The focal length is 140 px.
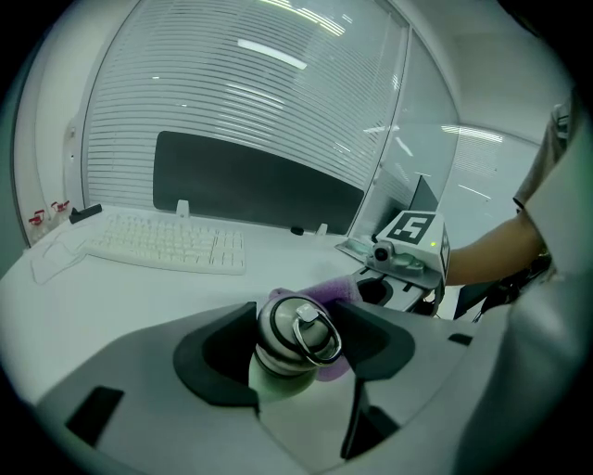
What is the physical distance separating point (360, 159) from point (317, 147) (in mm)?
238

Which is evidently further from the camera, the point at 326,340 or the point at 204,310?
the point at 204,310

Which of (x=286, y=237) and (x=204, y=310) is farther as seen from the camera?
(x=286, y=237)

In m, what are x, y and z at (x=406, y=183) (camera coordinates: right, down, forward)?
(0.732, -0.347, 0.760)

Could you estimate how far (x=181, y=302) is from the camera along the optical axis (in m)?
0.170

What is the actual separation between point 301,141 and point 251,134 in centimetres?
17.9

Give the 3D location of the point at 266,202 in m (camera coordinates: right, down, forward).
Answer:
(-0.105, -0.113, 0.474)

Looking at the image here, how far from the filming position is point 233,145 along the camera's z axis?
0.342 meters

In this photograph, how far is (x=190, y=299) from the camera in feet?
0.599

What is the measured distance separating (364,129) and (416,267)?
2.190 feet

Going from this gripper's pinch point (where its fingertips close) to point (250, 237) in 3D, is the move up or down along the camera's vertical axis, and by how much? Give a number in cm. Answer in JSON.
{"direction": "up", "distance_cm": 4.8}

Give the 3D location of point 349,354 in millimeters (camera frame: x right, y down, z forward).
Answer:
(33, 74, 67)

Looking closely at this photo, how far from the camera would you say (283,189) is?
47.1 cm

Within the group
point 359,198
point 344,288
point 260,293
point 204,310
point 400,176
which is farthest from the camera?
point 400,176

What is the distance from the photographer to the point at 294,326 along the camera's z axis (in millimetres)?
71

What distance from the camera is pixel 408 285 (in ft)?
0.400

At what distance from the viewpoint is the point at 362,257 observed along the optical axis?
517 millimetres

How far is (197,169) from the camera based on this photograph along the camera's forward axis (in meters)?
0.339

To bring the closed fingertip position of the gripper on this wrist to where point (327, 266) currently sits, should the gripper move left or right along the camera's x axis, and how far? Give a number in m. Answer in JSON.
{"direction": "right", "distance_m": 0.086}

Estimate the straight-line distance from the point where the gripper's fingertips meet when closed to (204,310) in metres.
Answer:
0.177

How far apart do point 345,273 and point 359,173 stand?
489 mm

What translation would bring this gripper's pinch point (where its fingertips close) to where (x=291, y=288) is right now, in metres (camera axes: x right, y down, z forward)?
(-0.019, 0.061, 0.176)

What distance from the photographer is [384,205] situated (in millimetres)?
766

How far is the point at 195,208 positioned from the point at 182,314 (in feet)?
1.155

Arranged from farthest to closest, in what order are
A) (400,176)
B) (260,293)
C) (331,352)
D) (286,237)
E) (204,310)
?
(400,176), (286,237), (260,293), (204,310), (331,352)

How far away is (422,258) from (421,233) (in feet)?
0.095

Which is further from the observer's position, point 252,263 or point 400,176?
point 400,176
